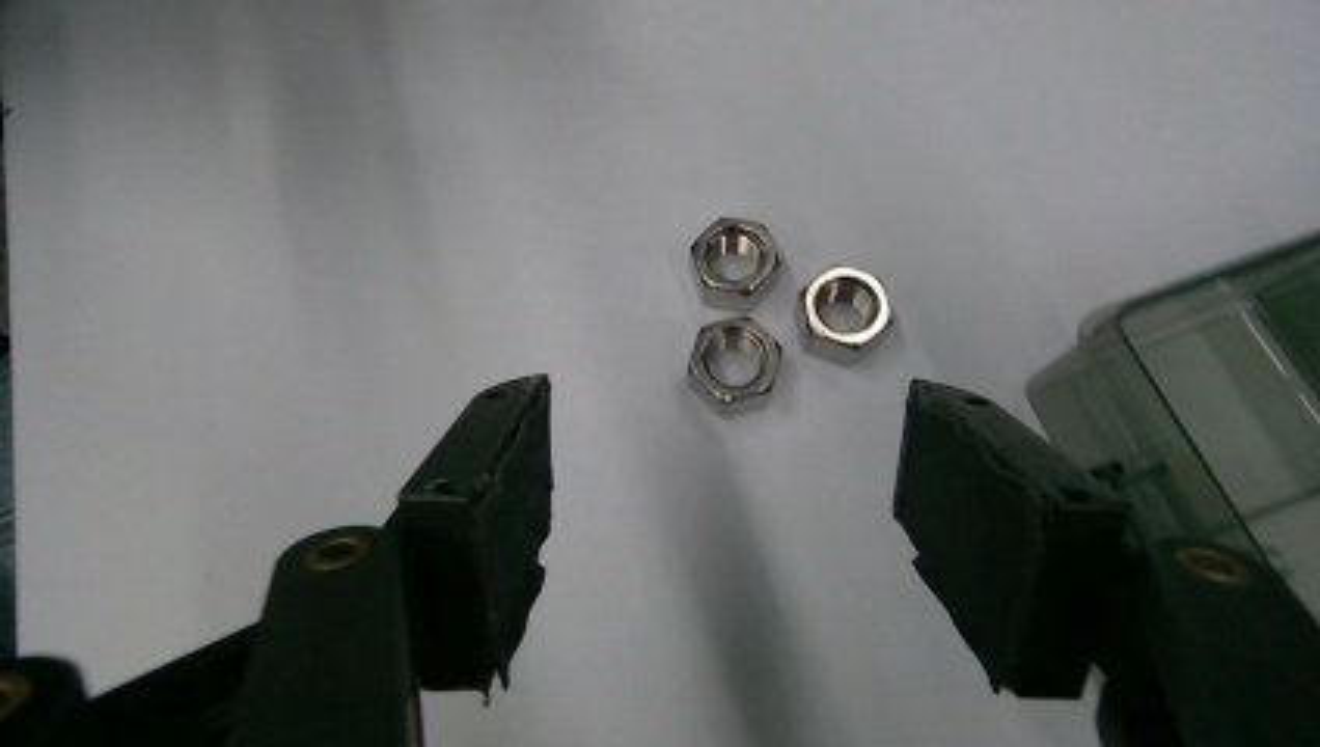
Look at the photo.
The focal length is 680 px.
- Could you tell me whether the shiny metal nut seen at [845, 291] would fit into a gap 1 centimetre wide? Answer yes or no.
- no
